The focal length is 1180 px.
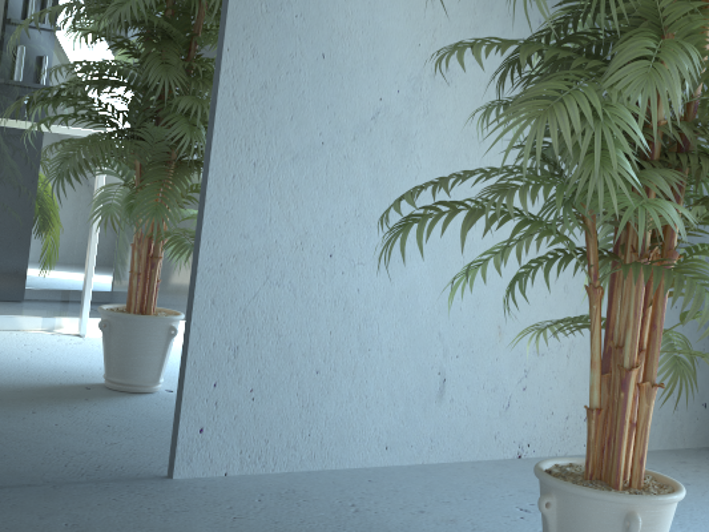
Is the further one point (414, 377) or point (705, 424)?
point (705, 424)

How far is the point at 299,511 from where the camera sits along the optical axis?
276 centimetres

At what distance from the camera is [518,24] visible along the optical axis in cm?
337

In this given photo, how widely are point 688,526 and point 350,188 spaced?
121 cm

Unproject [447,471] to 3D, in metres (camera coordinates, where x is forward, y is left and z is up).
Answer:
(3.30, -0.26, -0.56)

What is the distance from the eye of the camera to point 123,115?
2.74m

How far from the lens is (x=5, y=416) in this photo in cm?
268

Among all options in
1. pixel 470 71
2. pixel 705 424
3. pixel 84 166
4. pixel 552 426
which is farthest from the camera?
pixel 705 424

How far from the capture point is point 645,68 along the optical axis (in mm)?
1916

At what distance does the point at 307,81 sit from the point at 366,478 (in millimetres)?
1042

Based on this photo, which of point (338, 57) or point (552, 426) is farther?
point (552, 426)

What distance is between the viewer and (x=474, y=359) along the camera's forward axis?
3.43 meters

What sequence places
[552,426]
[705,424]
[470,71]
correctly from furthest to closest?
[705,424] → [552,426] → [470,71]

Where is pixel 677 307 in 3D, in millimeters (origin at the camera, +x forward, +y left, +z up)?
(3912, -1075, -139)

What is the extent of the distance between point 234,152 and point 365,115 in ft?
1.31

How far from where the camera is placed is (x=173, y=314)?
288 cm

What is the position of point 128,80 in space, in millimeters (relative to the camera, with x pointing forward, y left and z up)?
(2739, 526, 432)

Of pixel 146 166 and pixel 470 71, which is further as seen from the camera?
pixel 470 71

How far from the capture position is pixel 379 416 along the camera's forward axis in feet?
10.7

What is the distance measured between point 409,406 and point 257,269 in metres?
0.64

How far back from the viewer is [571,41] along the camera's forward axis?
2.26 meters

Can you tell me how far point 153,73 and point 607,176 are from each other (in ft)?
4.35

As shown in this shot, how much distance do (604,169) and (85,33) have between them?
1.36 meters
